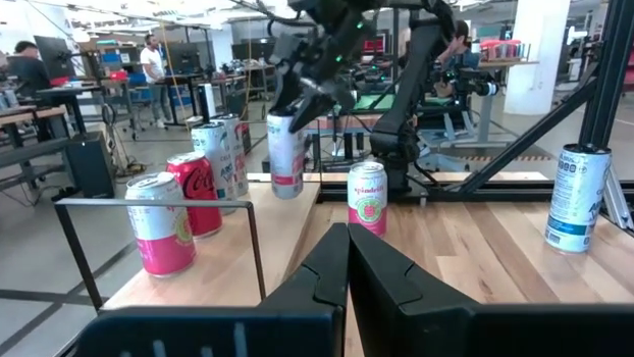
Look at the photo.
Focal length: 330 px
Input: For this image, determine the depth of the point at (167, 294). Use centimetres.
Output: The camera is 38.8 centimetres from the point at (167, 294).
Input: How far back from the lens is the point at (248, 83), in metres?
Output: Roughly 4.457 metres.
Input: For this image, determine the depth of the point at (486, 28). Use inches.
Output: I'd say 163.3 inches.
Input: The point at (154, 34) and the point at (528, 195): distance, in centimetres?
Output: Around 507.9 centimetres.
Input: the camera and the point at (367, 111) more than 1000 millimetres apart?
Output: yes
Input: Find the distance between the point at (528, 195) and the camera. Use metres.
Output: Looks like 0.663 metres.
